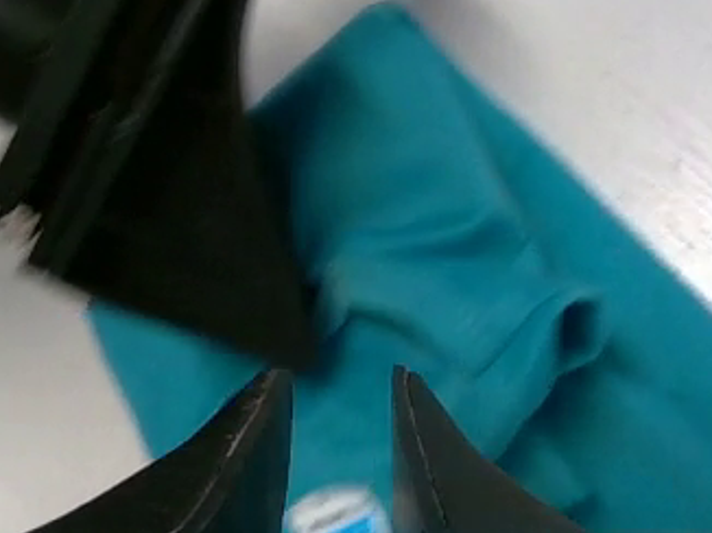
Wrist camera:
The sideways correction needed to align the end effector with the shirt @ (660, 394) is 8.8 cm right.
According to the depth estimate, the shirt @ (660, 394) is 24.6 cm from the camera.
